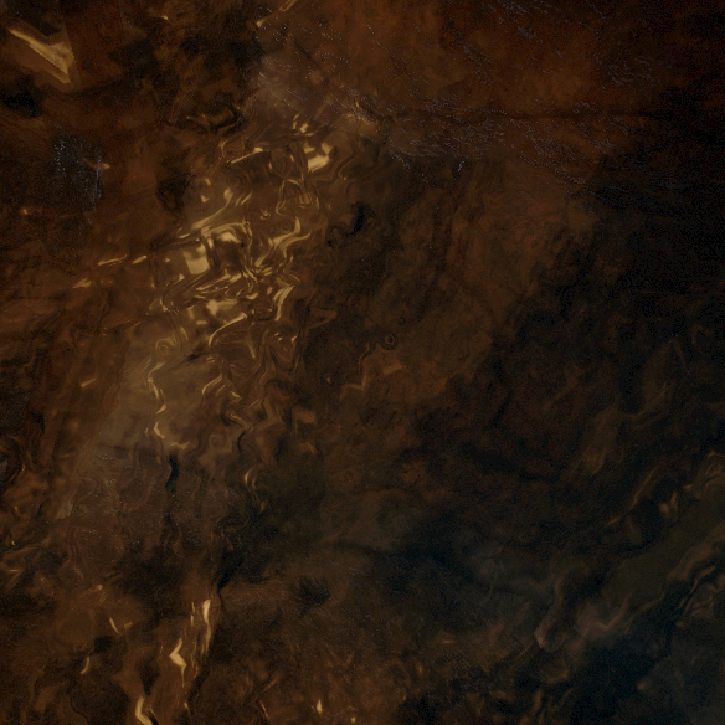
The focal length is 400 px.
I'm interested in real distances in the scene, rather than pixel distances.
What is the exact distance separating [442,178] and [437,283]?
1.07 metres

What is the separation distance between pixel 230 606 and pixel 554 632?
4.04 metres

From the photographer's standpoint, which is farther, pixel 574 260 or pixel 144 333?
pixel 144 333

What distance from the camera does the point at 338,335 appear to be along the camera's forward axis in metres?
4.68

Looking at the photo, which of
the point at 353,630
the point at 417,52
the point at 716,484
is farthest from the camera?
the point at 716,484

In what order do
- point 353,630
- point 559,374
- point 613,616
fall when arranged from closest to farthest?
point 353,630
point 559,374
point 613,616

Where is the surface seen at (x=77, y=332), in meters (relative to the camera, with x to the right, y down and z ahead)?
(-2.04, -0.21, 2.86)

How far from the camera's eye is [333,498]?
4872 mm

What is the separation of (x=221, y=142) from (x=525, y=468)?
487 cm

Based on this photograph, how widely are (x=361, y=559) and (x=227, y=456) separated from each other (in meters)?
2.18

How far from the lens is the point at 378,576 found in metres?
4.83

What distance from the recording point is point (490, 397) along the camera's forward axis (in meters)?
4.88

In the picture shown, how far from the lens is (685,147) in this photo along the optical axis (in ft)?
6.97

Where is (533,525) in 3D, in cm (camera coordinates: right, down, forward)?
(234, 224, 537)

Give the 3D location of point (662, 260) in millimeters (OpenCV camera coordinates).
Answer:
(2705, -919, 3583)

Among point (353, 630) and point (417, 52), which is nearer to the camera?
point (417, 52)

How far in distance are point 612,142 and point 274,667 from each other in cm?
432

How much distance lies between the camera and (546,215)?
4.07m

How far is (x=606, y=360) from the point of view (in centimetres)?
435

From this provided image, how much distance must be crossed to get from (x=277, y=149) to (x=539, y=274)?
332 cm

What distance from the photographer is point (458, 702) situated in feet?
12.2

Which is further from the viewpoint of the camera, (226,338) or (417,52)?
(226,338)

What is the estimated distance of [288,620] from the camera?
346cm
